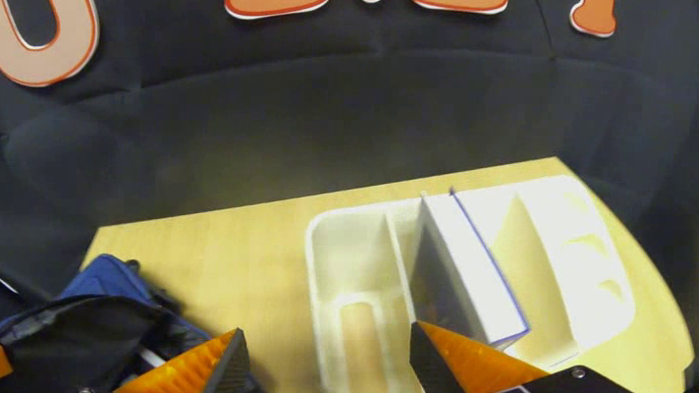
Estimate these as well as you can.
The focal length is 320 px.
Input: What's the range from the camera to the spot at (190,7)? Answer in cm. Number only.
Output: 26.8
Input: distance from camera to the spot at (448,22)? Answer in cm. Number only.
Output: 34.6
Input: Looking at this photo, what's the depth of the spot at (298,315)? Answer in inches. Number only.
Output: 16.9
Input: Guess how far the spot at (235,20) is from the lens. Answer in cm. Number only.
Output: 29.8
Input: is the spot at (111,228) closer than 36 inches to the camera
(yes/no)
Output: yes
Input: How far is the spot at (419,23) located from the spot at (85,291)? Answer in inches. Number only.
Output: 24.3
